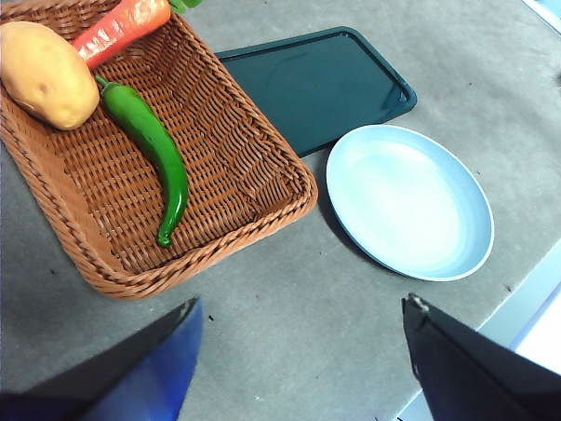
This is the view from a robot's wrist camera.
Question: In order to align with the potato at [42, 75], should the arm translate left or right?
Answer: Left

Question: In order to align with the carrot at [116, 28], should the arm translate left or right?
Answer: Left

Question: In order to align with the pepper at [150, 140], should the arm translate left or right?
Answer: Left

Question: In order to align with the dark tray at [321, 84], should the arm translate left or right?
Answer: Right

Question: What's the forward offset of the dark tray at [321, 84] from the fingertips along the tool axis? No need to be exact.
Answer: 44 centimetres

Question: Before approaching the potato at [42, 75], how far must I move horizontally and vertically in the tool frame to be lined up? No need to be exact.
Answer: Left 20 centimetres; up 6 centimetres

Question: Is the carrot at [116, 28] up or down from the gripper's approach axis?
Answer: Up

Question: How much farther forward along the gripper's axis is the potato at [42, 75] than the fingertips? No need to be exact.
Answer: 23 centimetres

